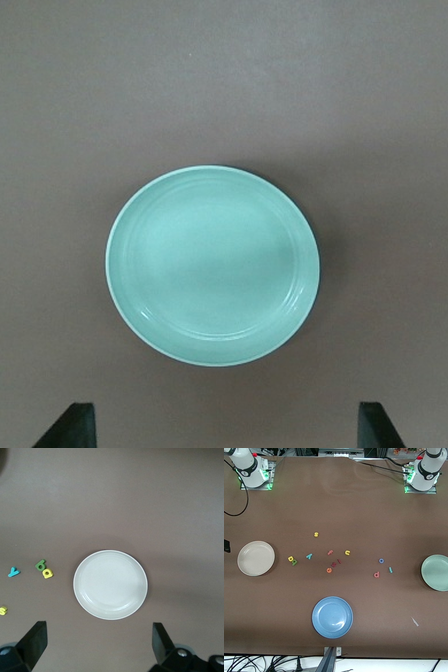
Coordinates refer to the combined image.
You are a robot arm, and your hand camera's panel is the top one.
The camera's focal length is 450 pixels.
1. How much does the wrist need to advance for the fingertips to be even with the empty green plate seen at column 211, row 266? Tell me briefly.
Roughly 10.7in.
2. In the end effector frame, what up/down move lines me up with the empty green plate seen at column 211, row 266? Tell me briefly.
Around 0.7in up, I think.
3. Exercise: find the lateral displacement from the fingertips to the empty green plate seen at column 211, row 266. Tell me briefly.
Best guess: 1.3in to the left.
